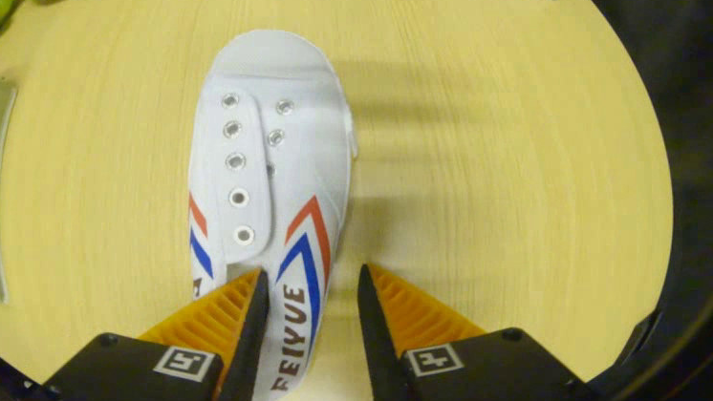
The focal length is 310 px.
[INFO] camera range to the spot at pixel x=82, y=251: 146 mm
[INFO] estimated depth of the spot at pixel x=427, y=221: 176 mm
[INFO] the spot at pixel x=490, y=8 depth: 221 mm
